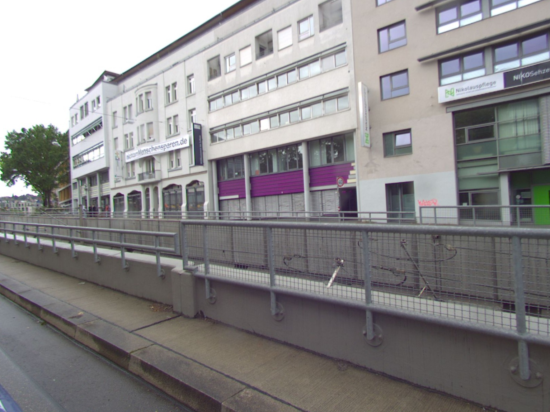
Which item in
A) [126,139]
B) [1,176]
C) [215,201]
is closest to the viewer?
[215,201]

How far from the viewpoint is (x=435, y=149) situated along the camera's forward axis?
838 inches

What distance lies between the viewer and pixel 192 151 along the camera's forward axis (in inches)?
1439

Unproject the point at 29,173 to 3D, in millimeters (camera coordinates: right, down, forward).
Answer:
(-49241, -6418, 71462)

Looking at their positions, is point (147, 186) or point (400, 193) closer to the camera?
point (400, 193)

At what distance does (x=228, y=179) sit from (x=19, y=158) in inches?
2068

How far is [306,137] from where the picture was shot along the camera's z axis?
27.0 metres

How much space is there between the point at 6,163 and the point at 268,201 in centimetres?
6419

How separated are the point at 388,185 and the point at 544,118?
873 centimetres

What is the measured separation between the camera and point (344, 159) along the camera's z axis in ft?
85.5

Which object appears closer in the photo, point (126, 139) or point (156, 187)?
point (156, 187)

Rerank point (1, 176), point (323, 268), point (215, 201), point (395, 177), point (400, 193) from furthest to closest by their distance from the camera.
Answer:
point (1, 176)
point (215, 201)
point (400, 193)
point (395, 177)
point (323, 268)

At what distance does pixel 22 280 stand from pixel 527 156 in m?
22.1

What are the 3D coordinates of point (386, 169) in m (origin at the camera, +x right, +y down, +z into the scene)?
(7.15, -2.29, 23.11)

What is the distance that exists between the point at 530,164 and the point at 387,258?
42.9 feet

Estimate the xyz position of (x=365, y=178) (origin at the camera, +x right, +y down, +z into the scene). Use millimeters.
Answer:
(6018, -1813, 24005)

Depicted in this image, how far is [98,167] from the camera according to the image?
49.5 meters

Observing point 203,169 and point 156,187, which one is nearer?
point 203,169

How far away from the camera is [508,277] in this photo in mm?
8977

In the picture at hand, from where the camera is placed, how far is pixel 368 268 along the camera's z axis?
37.6 ft

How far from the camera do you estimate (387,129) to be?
75.6 feet

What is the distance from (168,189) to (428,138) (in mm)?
28308

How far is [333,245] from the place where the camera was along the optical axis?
12309 millimetres
